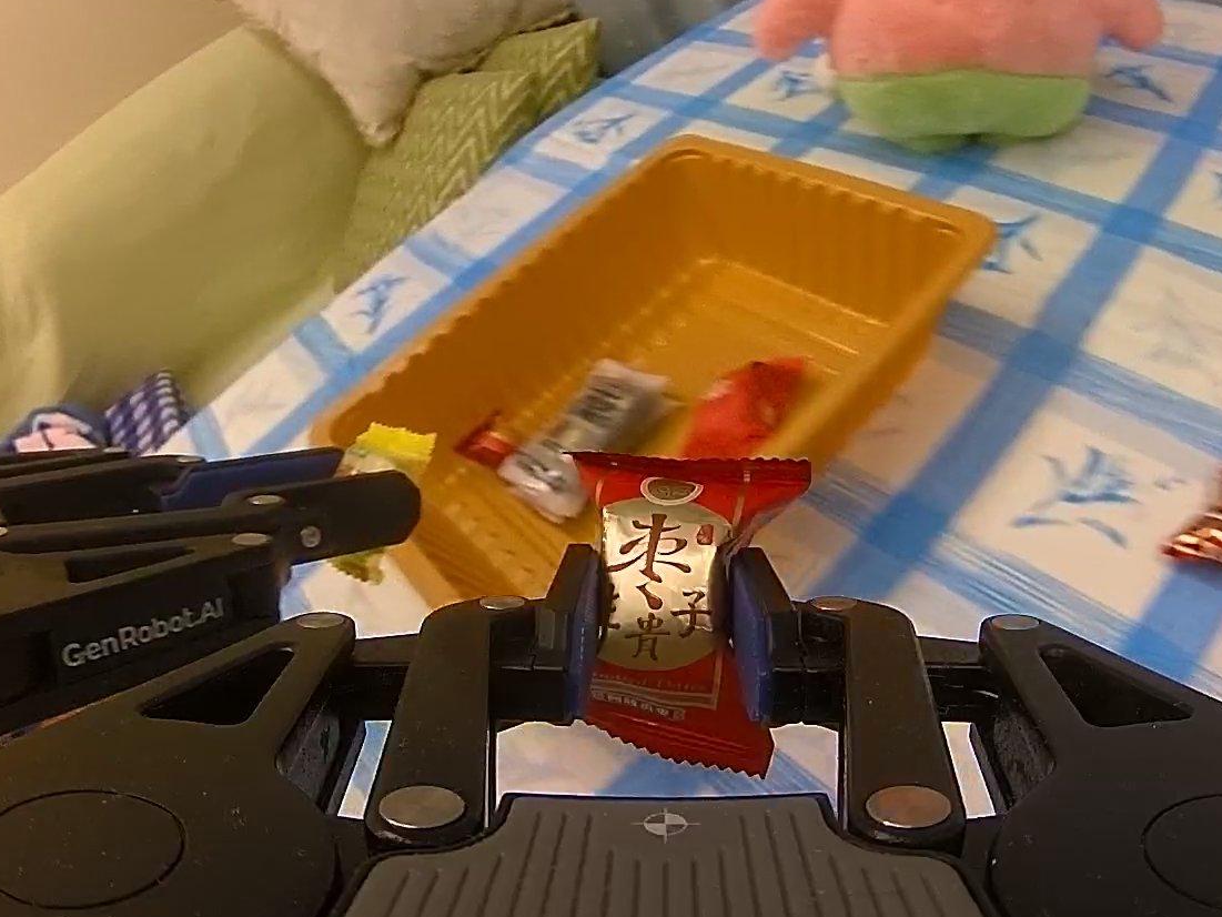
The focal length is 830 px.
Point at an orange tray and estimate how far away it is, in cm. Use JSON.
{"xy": [718, 259], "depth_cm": 47.4}
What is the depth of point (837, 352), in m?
0.394
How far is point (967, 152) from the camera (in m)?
0.472
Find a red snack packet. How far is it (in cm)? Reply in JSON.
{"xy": [675, 520], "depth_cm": 14.1}
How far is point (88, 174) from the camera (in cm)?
105.4
